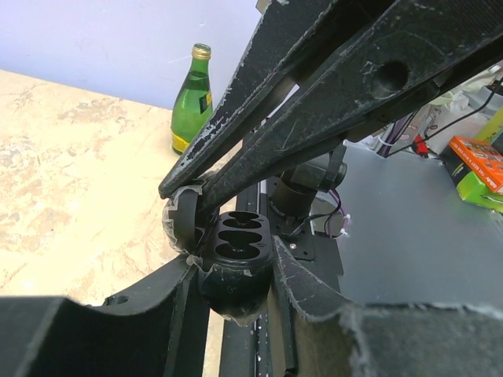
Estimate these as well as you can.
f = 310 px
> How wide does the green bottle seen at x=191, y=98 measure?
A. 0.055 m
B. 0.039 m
A
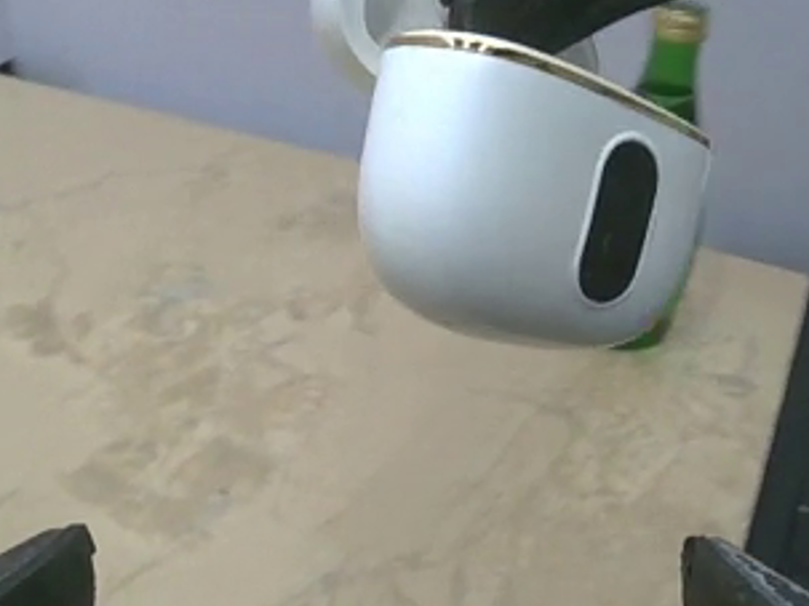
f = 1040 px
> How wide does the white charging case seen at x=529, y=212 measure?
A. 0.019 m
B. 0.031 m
B
